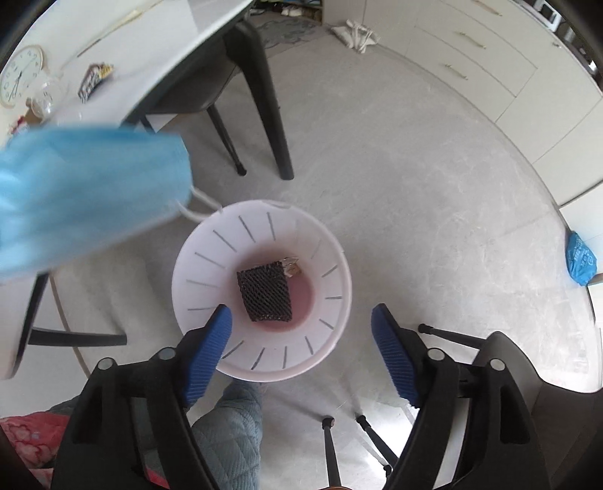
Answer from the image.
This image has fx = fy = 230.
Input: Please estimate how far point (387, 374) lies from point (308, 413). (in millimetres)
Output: 332 millimetres
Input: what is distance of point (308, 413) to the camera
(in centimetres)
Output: 72.0 centimetres
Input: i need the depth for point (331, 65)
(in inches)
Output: 44.6 inches
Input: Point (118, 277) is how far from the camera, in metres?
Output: 0.837 metres
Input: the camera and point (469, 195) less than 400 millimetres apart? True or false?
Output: False
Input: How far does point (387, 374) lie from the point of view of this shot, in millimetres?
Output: 748 millimetres
